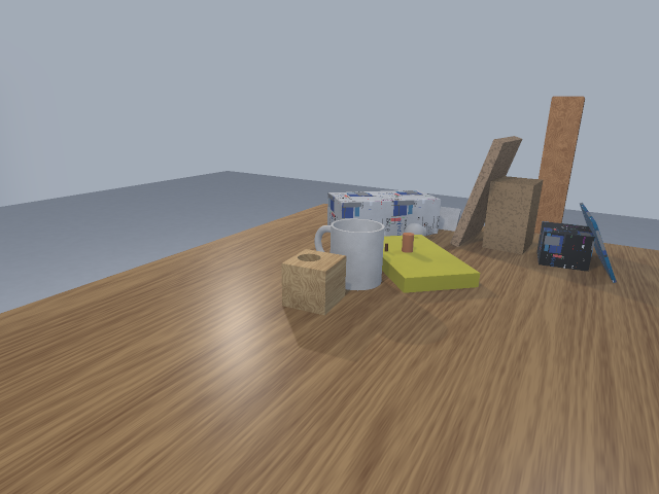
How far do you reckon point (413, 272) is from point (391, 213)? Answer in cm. 24cm
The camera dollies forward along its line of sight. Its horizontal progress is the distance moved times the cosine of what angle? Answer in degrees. 18 deg
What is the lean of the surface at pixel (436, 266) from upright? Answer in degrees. 90 deg
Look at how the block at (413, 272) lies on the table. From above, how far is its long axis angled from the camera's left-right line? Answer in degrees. 77 deg
